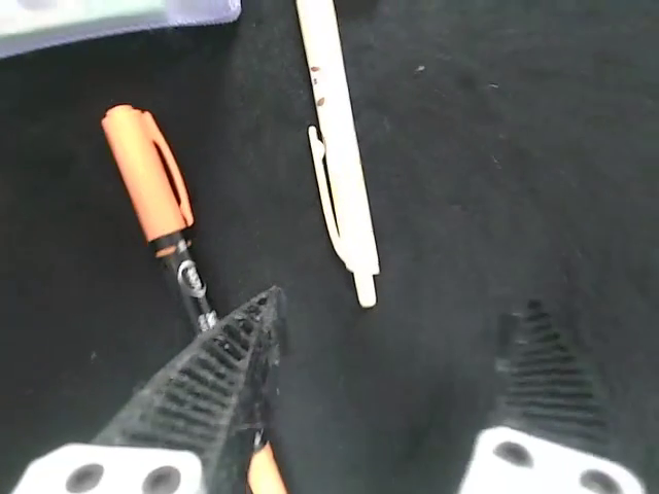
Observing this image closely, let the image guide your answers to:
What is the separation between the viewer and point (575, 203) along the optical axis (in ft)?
0.59

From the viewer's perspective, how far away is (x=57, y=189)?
0.17m

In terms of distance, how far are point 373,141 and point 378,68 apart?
2.7 cm

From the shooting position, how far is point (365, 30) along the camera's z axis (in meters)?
0.17

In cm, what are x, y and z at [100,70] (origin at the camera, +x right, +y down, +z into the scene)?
(-8.1, -6.2, 17.1)

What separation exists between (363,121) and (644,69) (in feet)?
0.36

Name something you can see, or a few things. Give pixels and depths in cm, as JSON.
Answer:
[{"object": "yellow pen", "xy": [335, 154], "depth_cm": 16.8}, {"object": "orange marker", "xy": [154, 196], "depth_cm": 16.0}]

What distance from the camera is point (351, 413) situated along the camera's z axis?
0.582ft

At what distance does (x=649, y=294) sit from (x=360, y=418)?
0.397 feet

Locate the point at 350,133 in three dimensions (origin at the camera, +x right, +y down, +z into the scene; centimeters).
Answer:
(1.0, -3.9, 16.9)

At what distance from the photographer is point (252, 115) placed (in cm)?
17.4

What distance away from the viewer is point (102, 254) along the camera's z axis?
0.17 m

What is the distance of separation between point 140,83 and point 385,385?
145 millimetres

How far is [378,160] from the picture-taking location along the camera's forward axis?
17.6 cm

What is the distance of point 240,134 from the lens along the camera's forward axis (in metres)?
0.17
